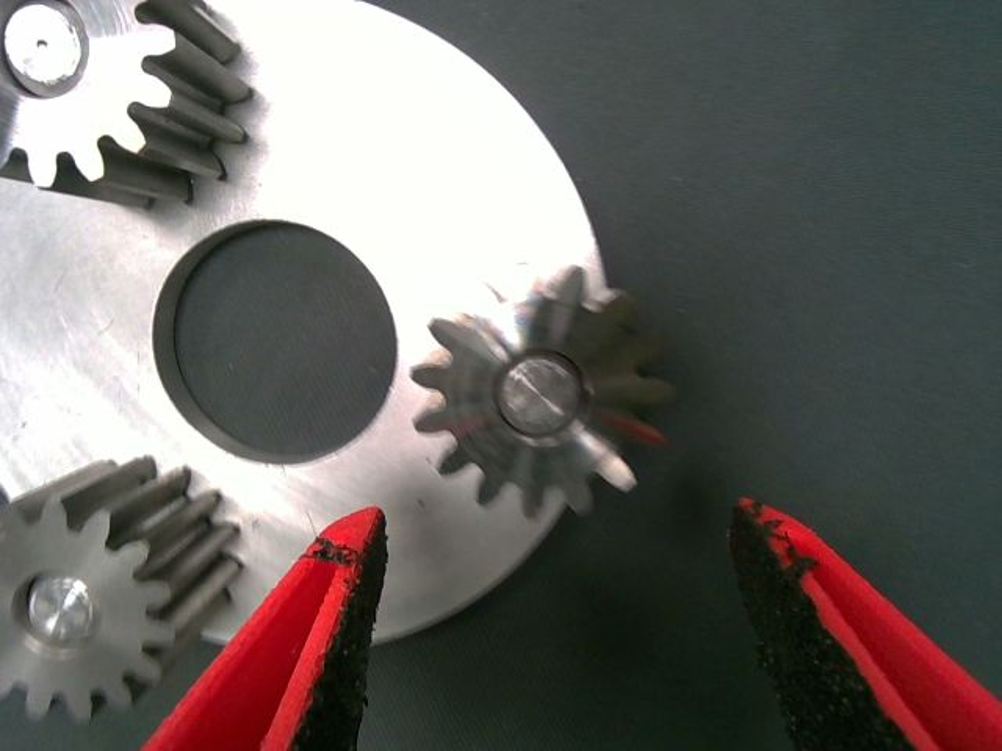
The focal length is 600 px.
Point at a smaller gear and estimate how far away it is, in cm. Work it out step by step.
Position in the image: (540, 391)
Endpoints: (506, 305), (585, 512)
Size in the image = √((585 - 506)² + (512 - 305)²) = 222 px
Actual size ≈ 3.7 cm
Depth = focal length × actual size / size in the image = 600 × 3.7 / 222 = 10.0 cm
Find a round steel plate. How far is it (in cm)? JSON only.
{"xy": [470, 188], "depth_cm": 11.5}
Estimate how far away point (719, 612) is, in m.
0.135
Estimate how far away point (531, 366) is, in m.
0.095
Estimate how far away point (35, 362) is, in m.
0.120
